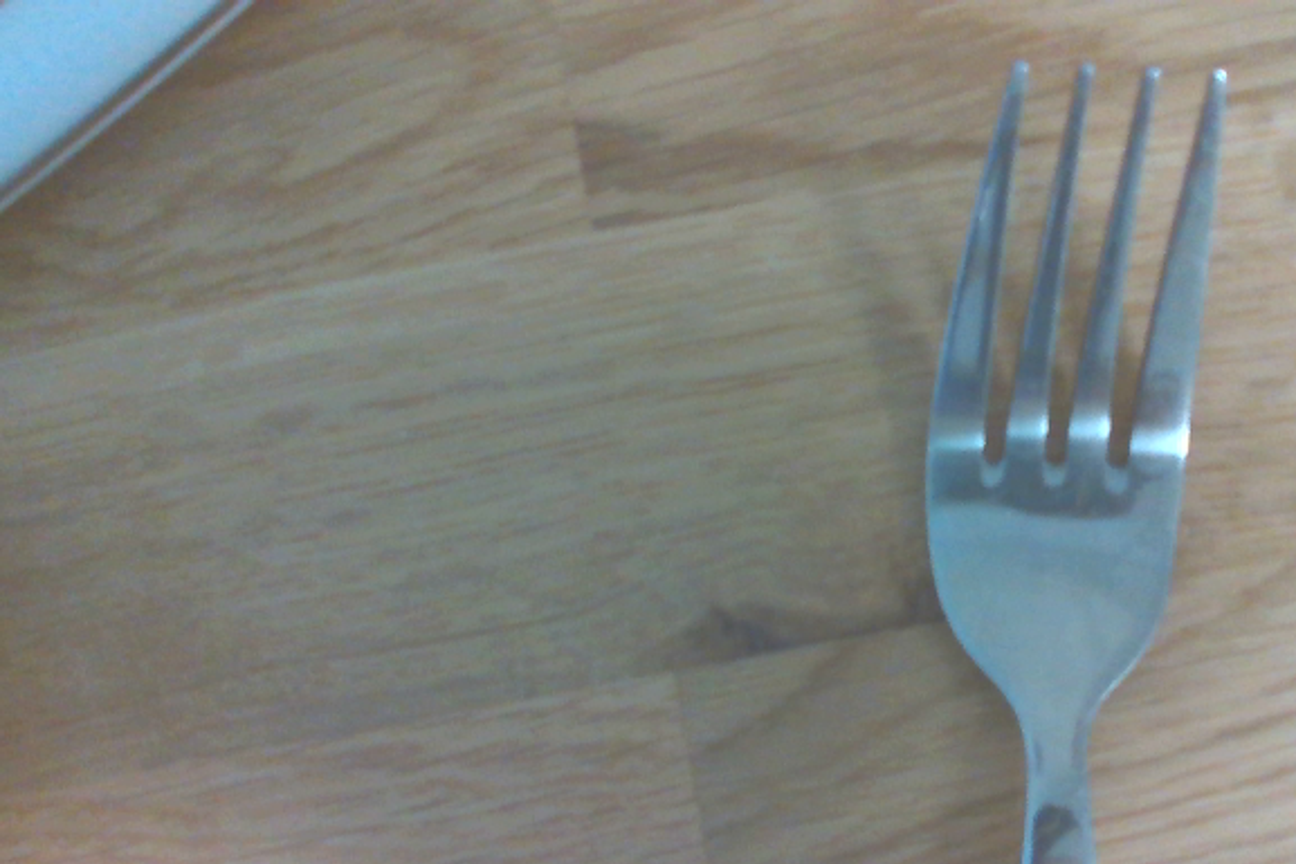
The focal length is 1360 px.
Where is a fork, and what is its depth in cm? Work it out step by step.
Position in the image: (1050, 555)
Endpoints: (931, 553), (1168, 579)
Size in pixels = √((1168 - 931)² + (579 - 553)²) = 238 px
Real size ≈ 2.4 cm
Distance = focal length × real size / size in pixels = 1360 × 2.4 / 238 = 13.7 cm
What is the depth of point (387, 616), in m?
0.150
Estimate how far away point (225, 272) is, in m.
0.153
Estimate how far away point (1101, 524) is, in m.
0.144
